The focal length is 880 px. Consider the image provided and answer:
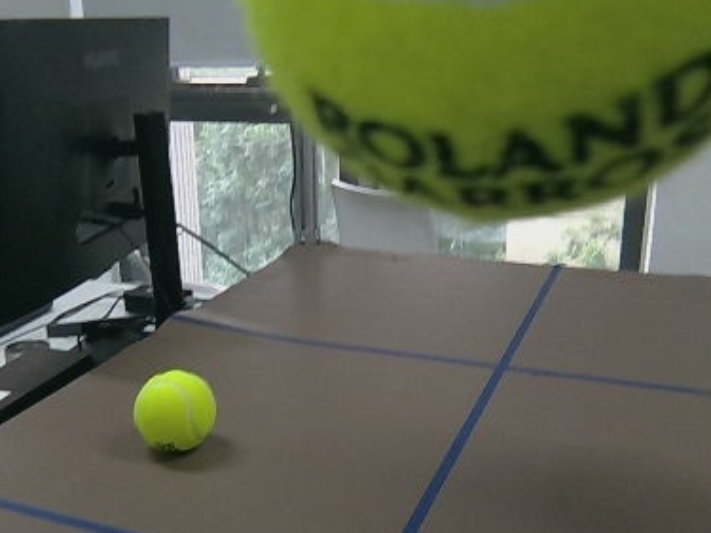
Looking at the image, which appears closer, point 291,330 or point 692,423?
point 692,423

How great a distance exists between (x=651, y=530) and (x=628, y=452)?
13.4cm

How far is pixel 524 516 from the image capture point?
2.339 ft

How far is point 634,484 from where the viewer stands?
0.765m

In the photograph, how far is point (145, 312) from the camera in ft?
4.088

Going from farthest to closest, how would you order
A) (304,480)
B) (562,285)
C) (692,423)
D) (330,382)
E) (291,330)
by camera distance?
(562,285) → (291,330) → (330,382) → (692,423) → (304,480)

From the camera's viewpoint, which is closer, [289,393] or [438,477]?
[438,477]

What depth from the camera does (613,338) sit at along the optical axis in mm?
1104

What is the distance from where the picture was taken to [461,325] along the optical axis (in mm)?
1144

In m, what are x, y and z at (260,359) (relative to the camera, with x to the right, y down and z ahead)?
(-0.112, 0.110, 1.033)

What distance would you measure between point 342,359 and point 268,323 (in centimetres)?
15.4

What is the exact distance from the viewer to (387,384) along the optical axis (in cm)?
96.1

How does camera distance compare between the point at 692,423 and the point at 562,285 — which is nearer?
the point at 692,423

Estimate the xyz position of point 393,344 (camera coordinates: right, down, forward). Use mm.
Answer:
(46, 96, 1080)

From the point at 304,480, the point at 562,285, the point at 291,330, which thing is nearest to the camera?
the point at 304,480

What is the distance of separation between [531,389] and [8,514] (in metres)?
0.543

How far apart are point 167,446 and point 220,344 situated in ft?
0.966

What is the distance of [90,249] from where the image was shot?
1174mm

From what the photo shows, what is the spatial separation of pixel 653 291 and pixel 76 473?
88.2 cm

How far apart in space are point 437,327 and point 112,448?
479 millimetres

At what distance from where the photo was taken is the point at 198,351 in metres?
1.052

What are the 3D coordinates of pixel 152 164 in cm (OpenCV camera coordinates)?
(-28.4, -14.3, 123.0)

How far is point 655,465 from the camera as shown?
0.798 m
